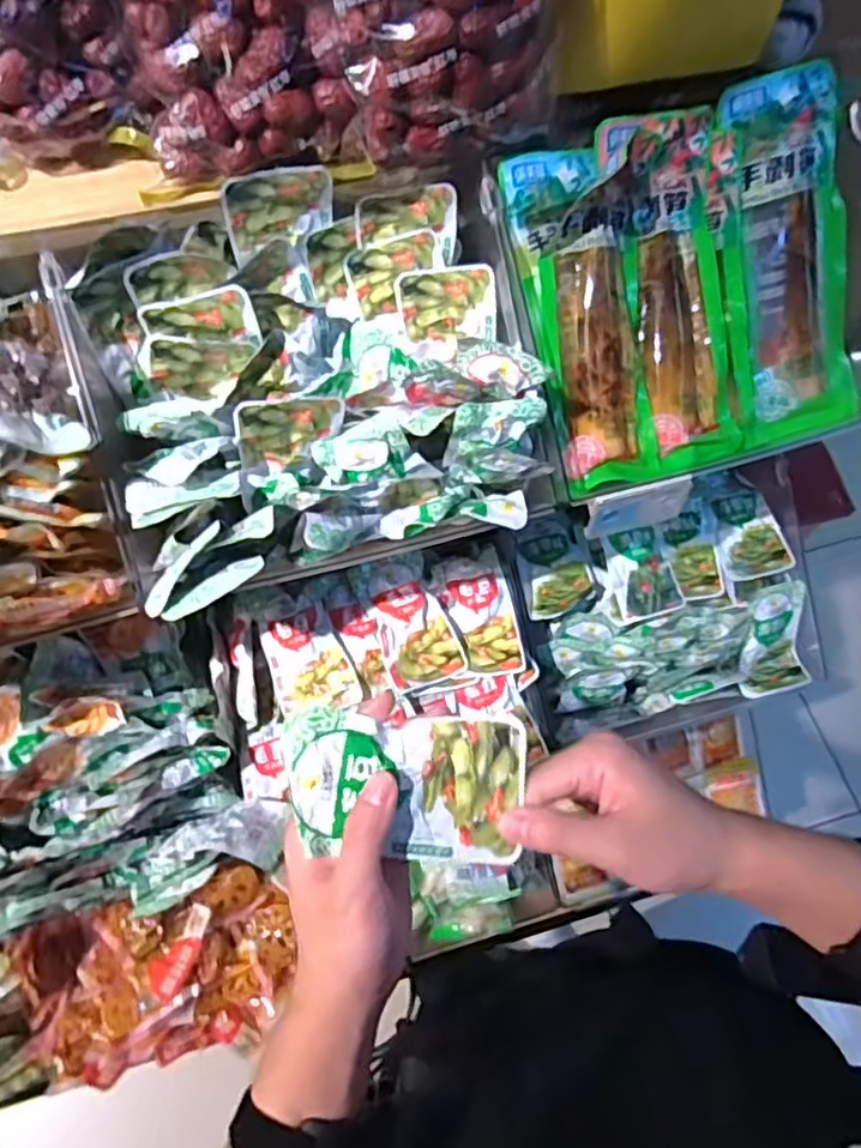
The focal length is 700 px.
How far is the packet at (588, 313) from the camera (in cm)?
53.1
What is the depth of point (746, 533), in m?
0.733
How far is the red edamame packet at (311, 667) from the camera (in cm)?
62.6
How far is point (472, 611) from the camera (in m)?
0.647
